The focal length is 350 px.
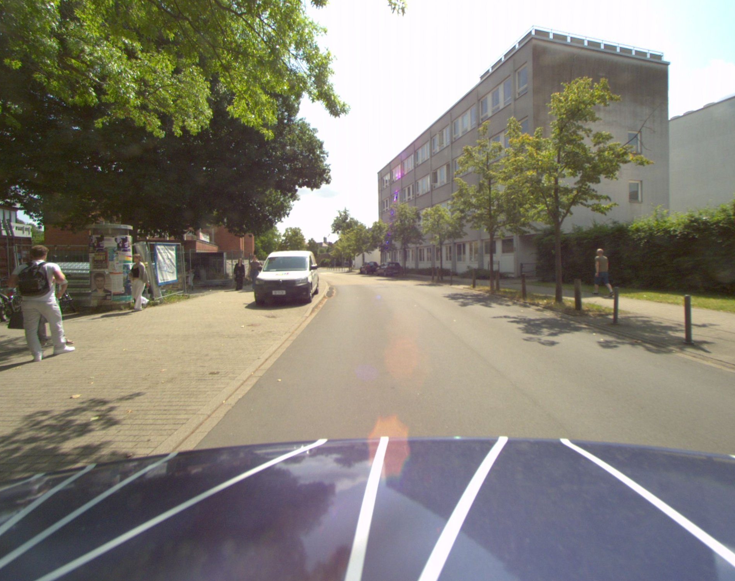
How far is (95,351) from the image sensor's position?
22.3 feet

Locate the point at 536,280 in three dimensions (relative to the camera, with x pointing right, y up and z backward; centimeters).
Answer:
(1044, 63, -2106)

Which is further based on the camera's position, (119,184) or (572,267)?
(119,184)

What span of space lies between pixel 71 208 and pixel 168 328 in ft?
78.8

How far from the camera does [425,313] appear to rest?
10298mm

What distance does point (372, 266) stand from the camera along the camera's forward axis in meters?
41.7

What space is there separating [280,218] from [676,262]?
2456cm

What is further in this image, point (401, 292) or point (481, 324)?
point (401, 292)

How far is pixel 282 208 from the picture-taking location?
94.9 feet

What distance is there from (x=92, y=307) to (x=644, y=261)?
63.2ft

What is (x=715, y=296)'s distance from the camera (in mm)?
11344

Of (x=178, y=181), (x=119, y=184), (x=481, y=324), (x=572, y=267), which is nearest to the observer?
(x=481, y=324)

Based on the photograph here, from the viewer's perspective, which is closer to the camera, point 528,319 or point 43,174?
point 528,319

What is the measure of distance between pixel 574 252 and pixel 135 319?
19.4 meters

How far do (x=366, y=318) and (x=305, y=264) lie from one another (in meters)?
4.68

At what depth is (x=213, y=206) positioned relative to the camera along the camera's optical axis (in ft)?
75.9

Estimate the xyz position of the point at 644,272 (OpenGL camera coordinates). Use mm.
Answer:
(11398, 751, -13856)

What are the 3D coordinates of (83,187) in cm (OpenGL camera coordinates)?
(-1471, 541, -1867)

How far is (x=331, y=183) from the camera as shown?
971 inches

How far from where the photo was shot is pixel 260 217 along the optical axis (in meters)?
27.4

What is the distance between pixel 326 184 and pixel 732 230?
2130 centimetres

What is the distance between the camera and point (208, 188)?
875 inches

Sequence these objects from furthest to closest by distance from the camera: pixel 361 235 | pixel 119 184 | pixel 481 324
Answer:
pixel 361 235 > pixel 119 184 > pixel 481 324
